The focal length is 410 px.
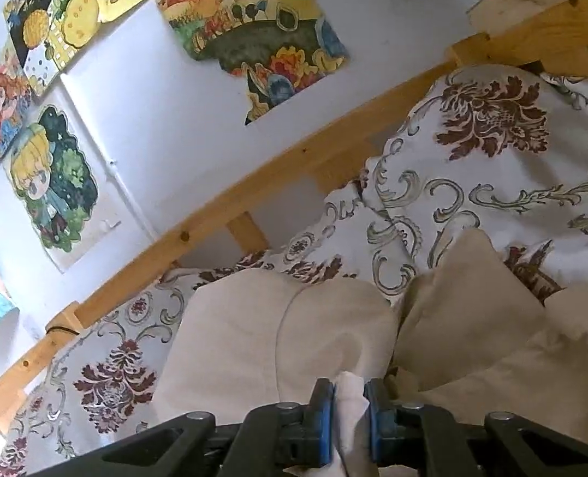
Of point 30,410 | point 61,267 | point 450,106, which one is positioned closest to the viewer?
point 450,106

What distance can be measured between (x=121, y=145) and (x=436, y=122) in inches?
25.86

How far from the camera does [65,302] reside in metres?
0.963

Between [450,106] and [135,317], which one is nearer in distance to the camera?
[450,106]

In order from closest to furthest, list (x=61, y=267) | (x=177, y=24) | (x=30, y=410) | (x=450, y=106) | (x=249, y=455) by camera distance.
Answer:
(x=249, y=455), (x=450, y=106), (x=30, y=410), (x=177, y=24), (x=61, y=267)

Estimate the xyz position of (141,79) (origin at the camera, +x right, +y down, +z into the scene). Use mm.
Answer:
(-332, -346, 790)

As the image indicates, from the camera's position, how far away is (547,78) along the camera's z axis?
0.412 m

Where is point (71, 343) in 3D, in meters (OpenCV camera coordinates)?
(-0.475, 0.201, 0.750)

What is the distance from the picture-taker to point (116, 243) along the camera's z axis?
2.934ft

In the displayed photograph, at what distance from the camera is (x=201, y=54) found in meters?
0.762

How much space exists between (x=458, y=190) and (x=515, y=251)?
0.153 metres

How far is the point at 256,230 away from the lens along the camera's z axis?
77.7 cm

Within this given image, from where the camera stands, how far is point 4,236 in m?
0.943

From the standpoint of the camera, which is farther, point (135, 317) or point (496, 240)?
point (135, 317)

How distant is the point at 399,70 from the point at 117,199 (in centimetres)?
65.2

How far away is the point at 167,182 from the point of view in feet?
2.759

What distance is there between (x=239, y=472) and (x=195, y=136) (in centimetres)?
81.2

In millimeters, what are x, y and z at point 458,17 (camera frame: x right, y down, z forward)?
(298, -443, 667)

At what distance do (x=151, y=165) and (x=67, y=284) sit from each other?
0.402 m

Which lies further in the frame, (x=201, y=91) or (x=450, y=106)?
(x=201, y=91)

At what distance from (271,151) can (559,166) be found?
0.554 metres

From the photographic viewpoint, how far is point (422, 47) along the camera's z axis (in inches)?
27.44

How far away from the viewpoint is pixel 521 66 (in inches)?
19.35
